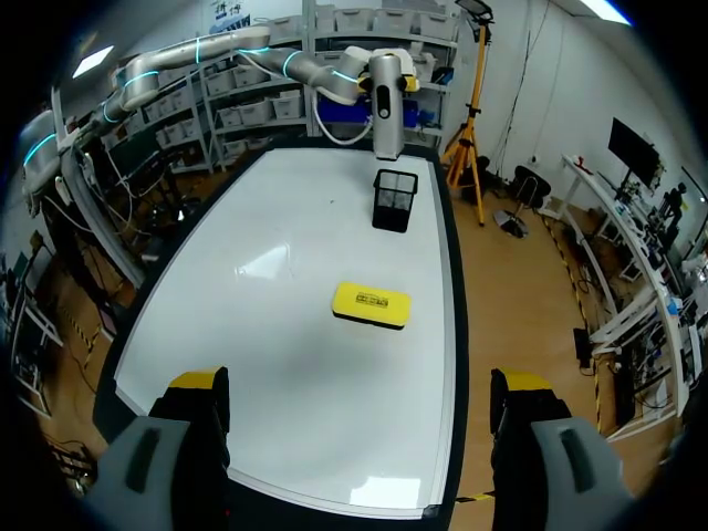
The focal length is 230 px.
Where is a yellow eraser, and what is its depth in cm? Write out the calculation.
Location: (360, 303)
Edges: (334, 298), (408, 313)
Size in the image = sqrt((408 - 334)^2 + (313 - 298)^2) = 76 px
Actual size ≈ 10.8 cm
Distance = focal length * actual size / size in the image = 230 * 10.8 / 76 = 32.7 cm
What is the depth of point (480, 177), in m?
1.851
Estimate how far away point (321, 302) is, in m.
0.358
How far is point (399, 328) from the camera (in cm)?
33.1
